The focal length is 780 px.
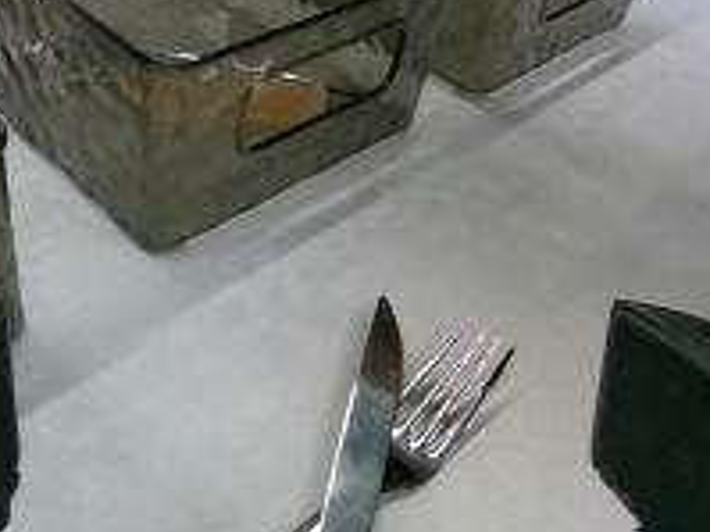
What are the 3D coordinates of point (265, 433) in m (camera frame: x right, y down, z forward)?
(-0.027, 0.050, 0.230)

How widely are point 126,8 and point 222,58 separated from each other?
0.606 feet

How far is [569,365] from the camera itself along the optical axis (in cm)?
27.6

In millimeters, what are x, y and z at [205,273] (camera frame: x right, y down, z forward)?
(-54, 3, 271)

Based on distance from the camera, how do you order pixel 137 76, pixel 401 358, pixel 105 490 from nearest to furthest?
pixel 105 490 < pixel 137 76 < pixel 401 358

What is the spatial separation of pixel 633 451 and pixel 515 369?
6.94 inches

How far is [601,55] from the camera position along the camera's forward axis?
17.65 inches

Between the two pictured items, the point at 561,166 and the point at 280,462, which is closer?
the point at 280,462

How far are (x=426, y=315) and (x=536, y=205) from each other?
8.9 centimetres

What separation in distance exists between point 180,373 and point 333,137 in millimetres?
121

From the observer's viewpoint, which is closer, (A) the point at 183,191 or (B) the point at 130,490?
(B) the point at 130,490

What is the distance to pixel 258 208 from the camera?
300 millimetres

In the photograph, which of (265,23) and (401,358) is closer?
(401,358)

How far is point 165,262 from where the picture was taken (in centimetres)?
27.0

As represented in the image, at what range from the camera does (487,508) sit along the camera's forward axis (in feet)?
0.749

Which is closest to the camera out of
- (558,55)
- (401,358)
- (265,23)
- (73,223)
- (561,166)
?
(401,358)

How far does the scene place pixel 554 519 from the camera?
231 millimetres

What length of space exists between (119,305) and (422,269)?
0.112 meters

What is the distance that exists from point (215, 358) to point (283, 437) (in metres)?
0.035

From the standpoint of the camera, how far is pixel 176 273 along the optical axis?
0.268 m

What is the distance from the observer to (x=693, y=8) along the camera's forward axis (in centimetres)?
51.9

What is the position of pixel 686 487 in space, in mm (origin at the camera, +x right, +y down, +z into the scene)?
(35, 24, 87)

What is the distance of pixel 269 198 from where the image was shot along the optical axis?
1.000 ft
